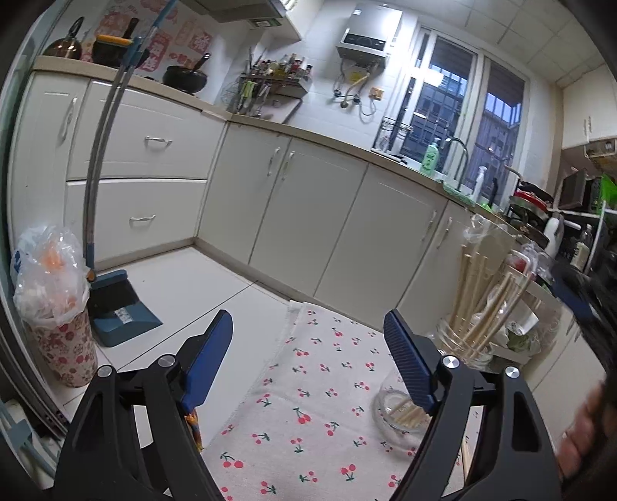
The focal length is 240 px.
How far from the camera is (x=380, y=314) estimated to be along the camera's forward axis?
1.09 meters

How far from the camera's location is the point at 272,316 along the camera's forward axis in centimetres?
105.7

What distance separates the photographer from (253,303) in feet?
3.58

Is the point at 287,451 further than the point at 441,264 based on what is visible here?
No

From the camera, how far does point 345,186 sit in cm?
102.0

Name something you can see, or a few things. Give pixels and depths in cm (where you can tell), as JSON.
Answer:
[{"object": "blue dustpan", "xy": [120, 312], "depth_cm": 58.7}, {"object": "floral bin", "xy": [58, 339]}, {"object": "clear round glass jar", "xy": [463, 343]}]

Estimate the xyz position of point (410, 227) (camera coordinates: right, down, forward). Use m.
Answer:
(0.451, -0.103, 0.968)

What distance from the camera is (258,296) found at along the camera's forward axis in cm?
114.5

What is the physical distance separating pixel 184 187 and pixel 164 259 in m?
0.39

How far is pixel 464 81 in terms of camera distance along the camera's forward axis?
1.22 meters

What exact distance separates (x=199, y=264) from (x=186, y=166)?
524 mm

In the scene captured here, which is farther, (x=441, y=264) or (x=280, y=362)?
(x=441, y=264)

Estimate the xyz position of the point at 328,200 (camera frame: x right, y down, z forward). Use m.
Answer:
(0.098, -0.228, 1.058)

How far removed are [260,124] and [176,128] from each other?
1.398 ft

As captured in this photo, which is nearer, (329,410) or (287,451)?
(287,451)

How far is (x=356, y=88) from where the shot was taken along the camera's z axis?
137.7cm

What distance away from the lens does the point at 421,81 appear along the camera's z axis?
1313mm

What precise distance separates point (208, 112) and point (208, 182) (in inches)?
16.03
